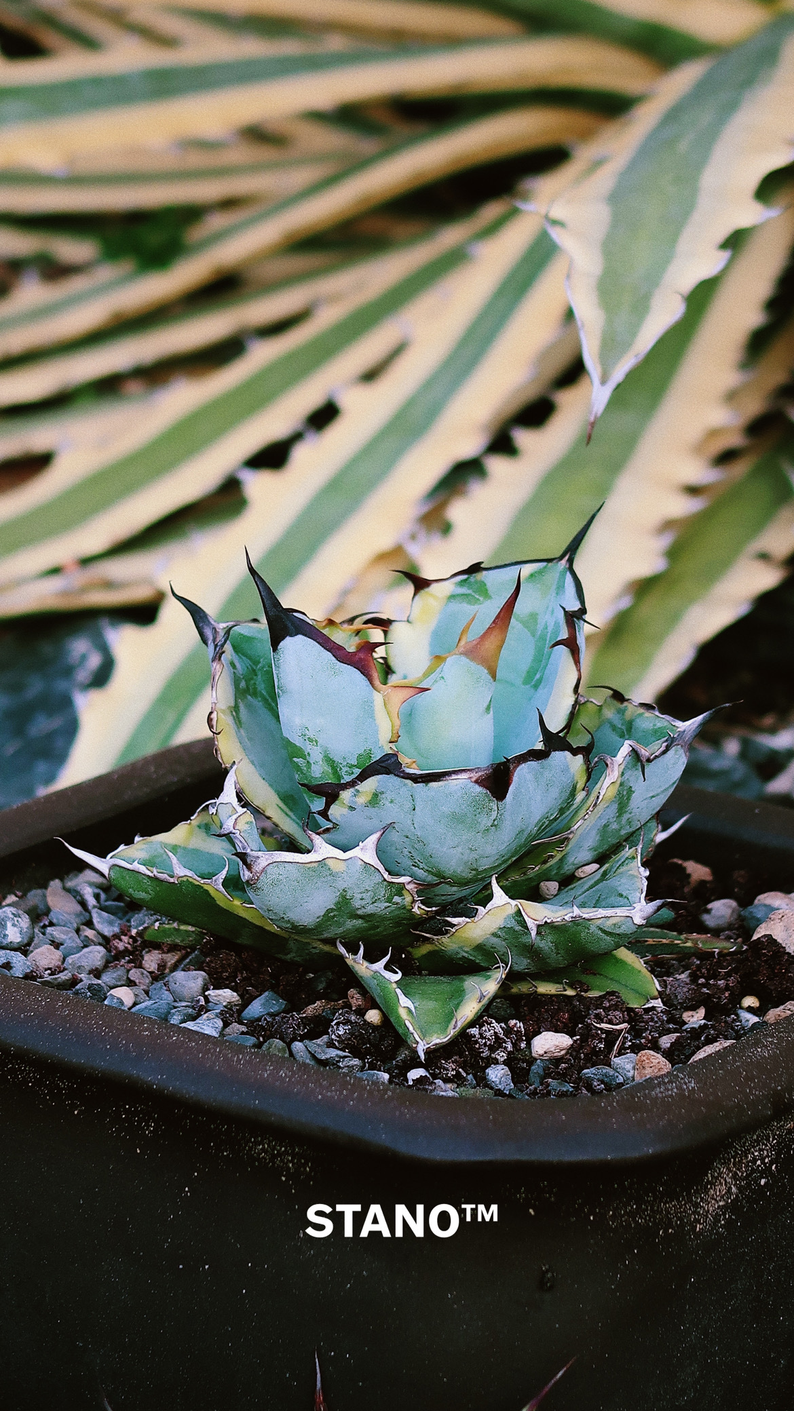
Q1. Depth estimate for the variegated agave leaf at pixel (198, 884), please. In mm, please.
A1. 395 millimeters

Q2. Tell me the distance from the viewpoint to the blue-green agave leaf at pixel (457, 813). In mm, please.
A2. 371 millimeters

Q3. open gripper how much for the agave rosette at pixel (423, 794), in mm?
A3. 120 millimeters

